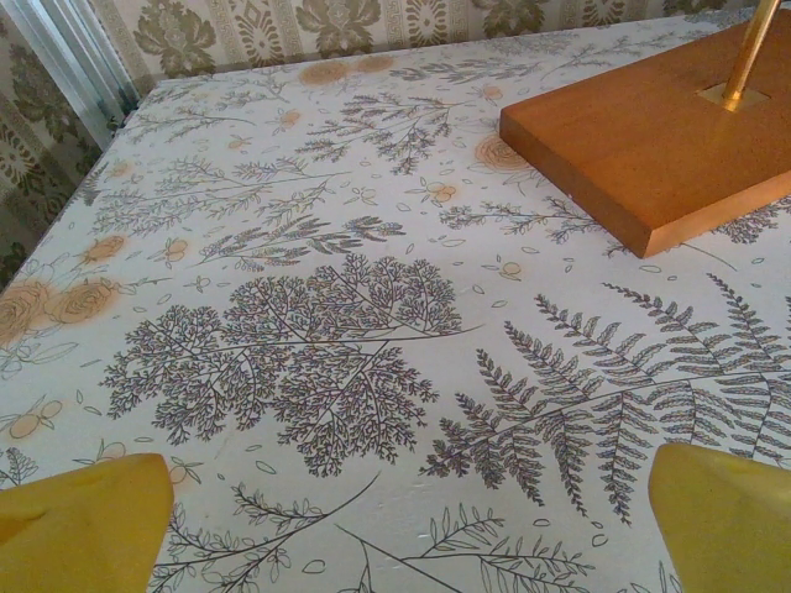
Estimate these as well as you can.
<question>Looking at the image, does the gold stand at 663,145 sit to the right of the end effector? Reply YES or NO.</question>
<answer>YES</answer>
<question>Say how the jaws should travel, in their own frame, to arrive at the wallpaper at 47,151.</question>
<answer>left by 11.2 inches; up by 0.4 inches; forward by 12.7 inches</answer>
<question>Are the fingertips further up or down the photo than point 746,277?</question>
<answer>down</answer>
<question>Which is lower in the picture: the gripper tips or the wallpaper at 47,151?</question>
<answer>the gripper tips</answer>
